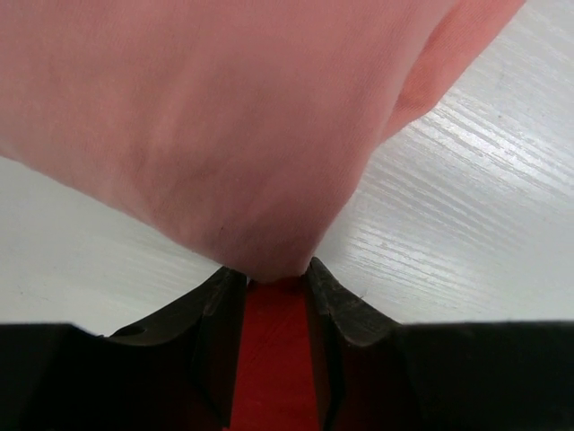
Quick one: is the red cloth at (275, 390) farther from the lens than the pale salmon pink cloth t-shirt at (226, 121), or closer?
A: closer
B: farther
B

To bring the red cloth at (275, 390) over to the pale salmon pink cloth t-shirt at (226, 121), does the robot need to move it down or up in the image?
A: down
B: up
B

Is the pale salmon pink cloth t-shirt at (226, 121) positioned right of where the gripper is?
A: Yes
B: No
B

